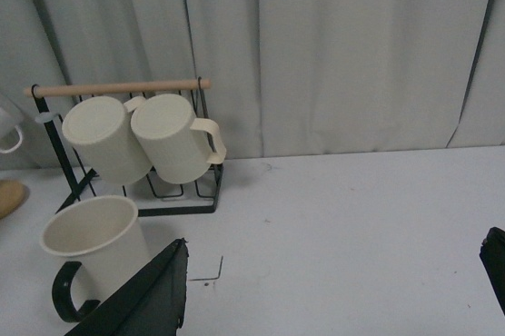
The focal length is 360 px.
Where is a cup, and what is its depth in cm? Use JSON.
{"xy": [95, 234], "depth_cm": 41.9}
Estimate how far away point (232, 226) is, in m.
0.50
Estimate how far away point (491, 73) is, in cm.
55.8
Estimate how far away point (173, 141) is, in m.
0.42
